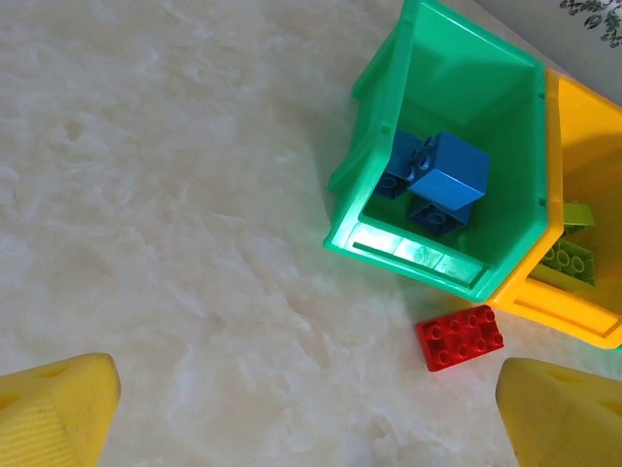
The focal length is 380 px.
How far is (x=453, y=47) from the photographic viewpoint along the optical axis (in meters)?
0.274

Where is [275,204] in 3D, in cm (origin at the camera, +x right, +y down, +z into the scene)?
(-2.0, -2.2, 26.3)

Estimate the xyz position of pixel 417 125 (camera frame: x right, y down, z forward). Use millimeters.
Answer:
(96, -94, 325)

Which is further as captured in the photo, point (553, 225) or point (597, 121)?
point (597, 121)

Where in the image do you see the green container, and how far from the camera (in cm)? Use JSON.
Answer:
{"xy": [457, 58], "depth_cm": 28.1}

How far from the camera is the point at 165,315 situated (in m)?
0.218

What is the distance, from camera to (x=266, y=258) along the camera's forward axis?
0.249 metres

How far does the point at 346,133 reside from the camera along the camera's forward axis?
0.302 meters

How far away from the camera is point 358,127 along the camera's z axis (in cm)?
29.5

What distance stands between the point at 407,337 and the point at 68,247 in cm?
22.0

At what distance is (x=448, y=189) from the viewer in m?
0.245

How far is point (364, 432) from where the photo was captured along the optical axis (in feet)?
0.773

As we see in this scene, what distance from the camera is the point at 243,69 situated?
288 mm

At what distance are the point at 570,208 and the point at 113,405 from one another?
35.0 centimetres

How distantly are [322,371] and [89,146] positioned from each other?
200mm

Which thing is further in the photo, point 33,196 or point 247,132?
point 247,132

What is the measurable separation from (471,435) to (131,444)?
0.215 meters

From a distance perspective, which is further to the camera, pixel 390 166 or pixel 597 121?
pixel 597 121
